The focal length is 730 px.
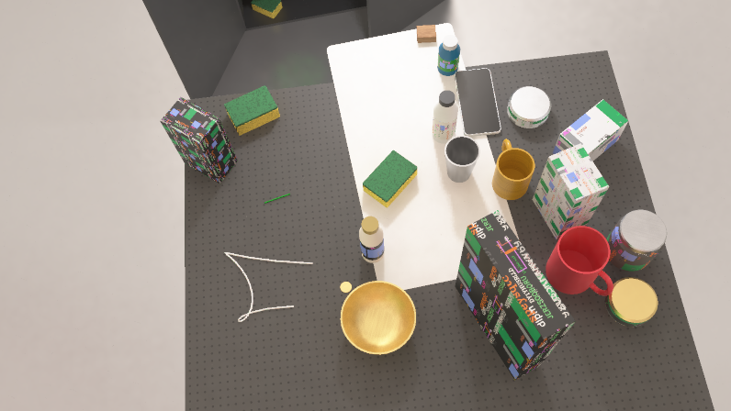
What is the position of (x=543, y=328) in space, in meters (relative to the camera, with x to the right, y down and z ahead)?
(0.250, 0.174, 1.025)

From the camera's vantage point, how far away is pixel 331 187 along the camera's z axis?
1.458 m

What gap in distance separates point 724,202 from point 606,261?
4.091 feet

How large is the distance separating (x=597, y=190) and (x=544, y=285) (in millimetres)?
268

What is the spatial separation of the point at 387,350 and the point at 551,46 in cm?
161.9

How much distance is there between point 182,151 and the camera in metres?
1.434

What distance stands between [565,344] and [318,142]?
625mm

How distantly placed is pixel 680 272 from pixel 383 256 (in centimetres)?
121.2

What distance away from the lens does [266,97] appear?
150.7 centimetres

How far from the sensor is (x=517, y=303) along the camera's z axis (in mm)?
1050

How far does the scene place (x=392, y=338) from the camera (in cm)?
131.8

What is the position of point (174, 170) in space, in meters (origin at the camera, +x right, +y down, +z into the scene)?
(-0.637, -0.118, 2.412)

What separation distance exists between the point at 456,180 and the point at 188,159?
1.759 feet

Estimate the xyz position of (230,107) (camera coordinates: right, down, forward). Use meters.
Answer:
(-0.280, -0.202, 1.501)

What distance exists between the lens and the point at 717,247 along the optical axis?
87.07 inches

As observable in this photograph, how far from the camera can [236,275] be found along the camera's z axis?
1.389 metres

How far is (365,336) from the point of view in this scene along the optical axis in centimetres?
132.3

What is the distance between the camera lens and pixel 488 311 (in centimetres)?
122.4
